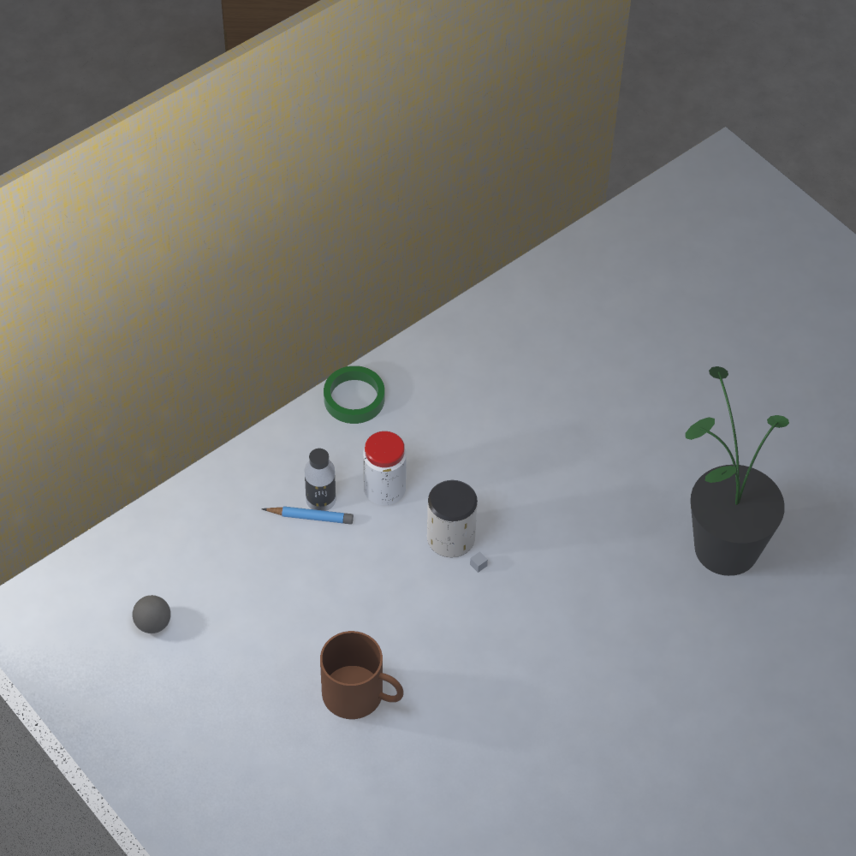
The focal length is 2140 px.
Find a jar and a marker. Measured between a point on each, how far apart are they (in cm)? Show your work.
Jar: pixel (384, 468), depth ≈ 323.0 cm
Marker: pixel (312, 514), depth ≈ 328.4 cm
Offset in the image plane ≈ 13.4 cm
Depth offset = 328.4 − 323.0 = 5.4 cm
Total distance = √(offset in the image plane² + depth offset²) = √(13.4² + 5.4²) = 14.4 cm
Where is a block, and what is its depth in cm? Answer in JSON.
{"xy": [478, 561], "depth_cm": 323.5}
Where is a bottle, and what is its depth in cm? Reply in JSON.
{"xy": [320, 481], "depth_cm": 323.8}
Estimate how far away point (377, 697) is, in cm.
308.8
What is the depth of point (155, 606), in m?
3.138
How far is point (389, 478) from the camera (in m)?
3.246
